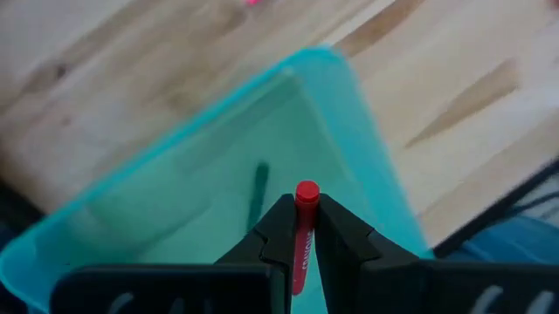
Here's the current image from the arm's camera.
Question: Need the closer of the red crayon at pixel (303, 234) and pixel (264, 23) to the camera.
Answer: red crayon at pixel (303, 234)

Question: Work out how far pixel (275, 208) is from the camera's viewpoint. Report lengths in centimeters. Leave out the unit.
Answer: 9.1

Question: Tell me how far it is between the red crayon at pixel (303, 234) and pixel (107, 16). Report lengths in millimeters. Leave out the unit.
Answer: 161

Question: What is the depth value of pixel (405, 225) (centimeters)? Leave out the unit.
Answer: 27.1

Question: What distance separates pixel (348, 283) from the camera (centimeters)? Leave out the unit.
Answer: 6.9

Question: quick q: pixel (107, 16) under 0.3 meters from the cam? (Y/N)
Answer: Y

